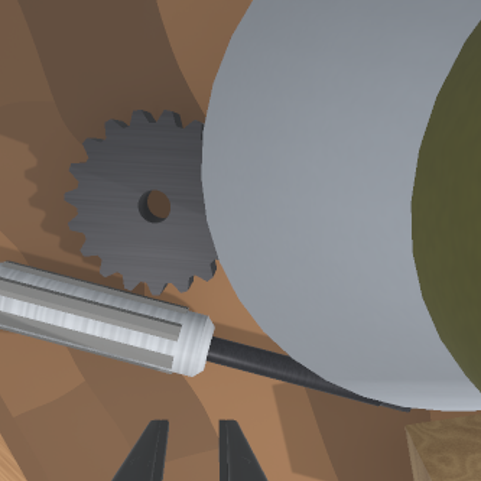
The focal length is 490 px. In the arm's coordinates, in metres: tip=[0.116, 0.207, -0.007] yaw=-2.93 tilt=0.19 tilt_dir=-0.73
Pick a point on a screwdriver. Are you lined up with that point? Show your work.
Screwdriver: pixel (127, 327)
Spot straight below the gripper: (207, 373)
Gap right in the image ≈ -0.022 m
Gap up in the image ≈ 0.025 m
Image right, in the arm's axes = (cos(yaw), sin(yaw)) = (cos(-2.93), sin(-2.93)) = (-0.978, -0.210)
Image up, in the arm's axes = (-sin(yaw), cos(yaw)) = (0.210, -0.978)
Move = gap right × image right + gap up × image up = -0.022 × (-0.978, -0.210) + 0.025 × (0.210, -0.978) = (0.027, -0.020) m
New position = tip + move = (0.116, 0.207) + (0.027, -0.020) = (0.143, 0.187) m
Length of the move = √(0.027² + (-0.020)²) = 0.034 m
Lined up (within 0.02 m)? 0.034 ≥ 0.02, so no
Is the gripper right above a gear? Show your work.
Gear: pixel (127, 211)
Spot straight below the gripper: (207, 373)
Gap right in the image ≈ -0.024 m
Gap up in the image ≈ 0.060 m
Image right, in the arm's axes = (cos(yaw), sin(yaw)) = (cos(-2.93), sin(-2.93)) = (-0.978, -0.210)
Image up, in the arm's axes = (-sin(yaw), cos(yaw)) = (0.210, -0.978)
Move = gap right × image right + gap up × image up = -0.024 × (-0.978, -0.210) + 0.060 × (0.210, -0.978) = (0.036, -0.054) m
New position = tip + move = (0.116, 0.207) + (0.036, -0.054) = (0.152, 0.153) m
Length of the move = √(0.036² + (-0.054)²) = 0.065 m
Lined up (within 0.02 m)? 0.065 ≥ 0.02, so no
